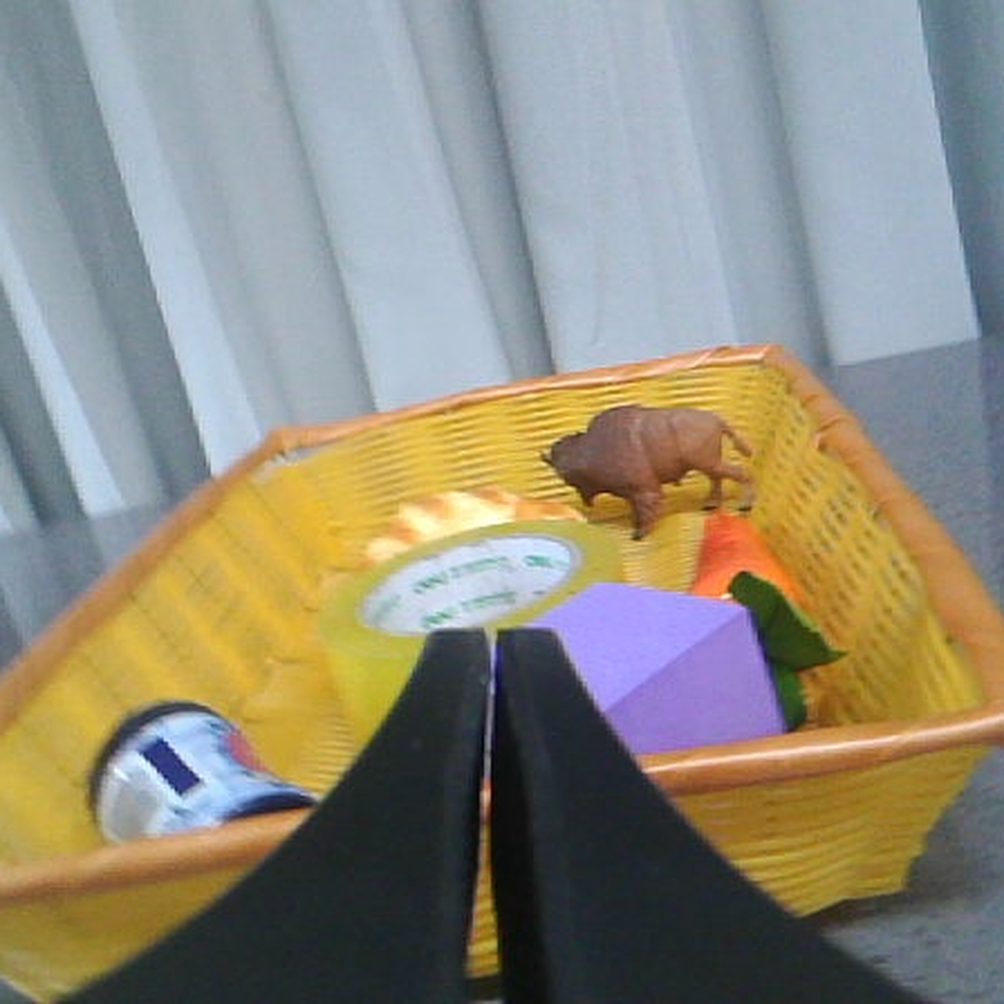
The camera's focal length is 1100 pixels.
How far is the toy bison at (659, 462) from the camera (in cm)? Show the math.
Real size ≈ 8.0 cm
Edge pixels: (576, 489), (741, 436)
Size in the image = √((741 − 576)² + (489 − 436)²) = 173 px
Distance = focal length × real size / size in the image = 1100 × 8.0 / 173 = 50.9 cm
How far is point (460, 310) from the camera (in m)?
0.762
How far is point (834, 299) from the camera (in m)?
0.741
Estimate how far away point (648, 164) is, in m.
0.718
